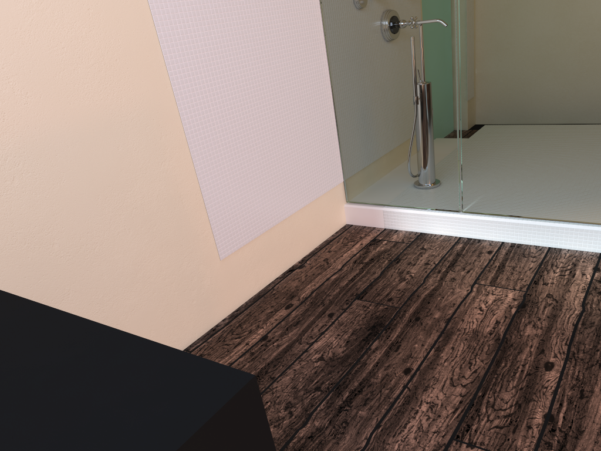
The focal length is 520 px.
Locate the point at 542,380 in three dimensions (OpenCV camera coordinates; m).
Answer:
(0.78, 0.43, 1.68)

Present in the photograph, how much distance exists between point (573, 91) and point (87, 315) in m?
2.05

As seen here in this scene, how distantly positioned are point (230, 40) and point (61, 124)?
2.74ft

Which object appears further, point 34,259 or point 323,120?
point 323,120

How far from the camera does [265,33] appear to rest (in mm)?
2260

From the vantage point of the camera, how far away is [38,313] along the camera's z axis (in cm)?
87

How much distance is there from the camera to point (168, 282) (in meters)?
1.99

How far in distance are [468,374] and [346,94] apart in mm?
1582

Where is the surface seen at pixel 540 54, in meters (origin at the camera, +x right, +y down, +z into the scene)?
(0.98, -0.79, 2.14)

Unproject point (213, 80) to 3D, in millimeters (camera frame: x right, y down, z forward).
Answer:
(-341, -648, 2036)

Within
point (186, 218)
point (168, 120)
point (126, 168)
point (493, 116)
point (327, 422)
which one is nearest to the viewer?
point (327, 422)

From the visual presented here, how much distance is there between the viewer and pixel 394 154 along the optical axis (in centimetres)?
271

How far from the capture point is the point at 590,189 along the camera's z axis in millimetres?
2266

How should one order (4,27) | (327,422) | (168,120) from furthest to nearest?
1. (168,120)
2. (327,422)
3. (4,27)

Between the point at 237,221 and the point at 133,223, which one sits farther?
the point at 237,221

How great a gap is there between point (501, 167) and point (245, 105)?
3.99 ft

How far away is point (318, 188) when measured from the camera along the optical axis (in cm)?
276

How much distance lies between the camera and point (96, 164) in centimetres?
166

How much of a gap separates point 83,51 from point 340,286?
141cm

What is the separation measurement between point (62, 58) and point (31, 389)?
1.18 meters

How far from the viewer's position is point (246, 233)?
2319 mm

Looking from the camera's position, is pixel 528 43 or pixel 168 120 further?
pixel 528 43

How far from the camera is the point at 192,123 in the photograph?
1.97 m
